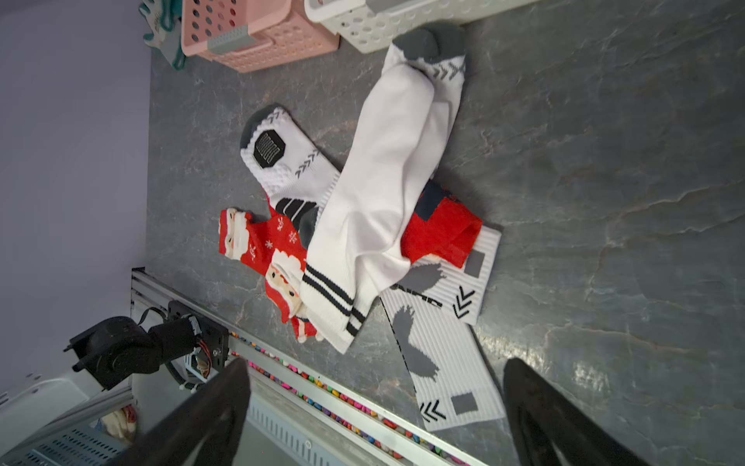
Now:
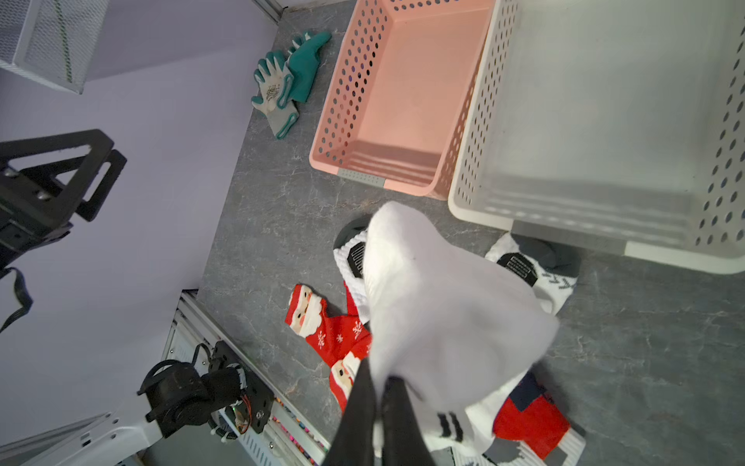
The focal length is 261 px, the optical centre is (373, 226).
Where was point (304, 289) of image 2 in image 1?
[229, 211]
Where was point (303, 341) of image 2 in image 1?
[239, 265]
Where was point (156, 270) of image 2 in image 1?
[92, 250]
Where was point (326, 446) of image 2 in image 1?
[282, 358]
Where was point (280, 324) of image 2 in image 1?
[218, 258]
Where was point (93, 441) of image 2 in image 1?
[11, 399]
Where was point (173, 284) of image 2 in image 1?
[118, 263]
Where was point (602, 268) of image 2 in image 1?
[494, 44]
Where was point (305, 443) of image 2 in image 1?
[265, 364]
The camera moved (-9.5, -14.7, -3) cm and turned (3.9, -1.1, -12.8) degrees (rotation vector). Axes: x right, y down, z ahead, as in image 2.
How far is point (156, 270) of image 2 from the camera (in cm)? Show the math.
Same point in image 1: (92, 250)
Lens distortion: small
Corrected for the turn = (92, 250) rotated by (-3.9, 1.1, 12.8) degrees = (102, 206)
Disparity in y = 206 - 270 = -64 px
Pixels from centre = 206 - 226 = -20 px
Depth = (focal length * move down - pixels from centre * move ahead) / disparity = (261 * (-14.7) - (-20) * (-3)) / (-64) = (-3836.7 - 60) / (-64) = -3896.7 / (-64) = 60.9 cm
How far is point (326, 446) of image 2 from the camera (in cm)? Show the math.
Same point in image 1: (282, 358)
Lens distortion: small, but non-square pixels can throw off triangulation
Estimated depth ≈ 40.2 cm
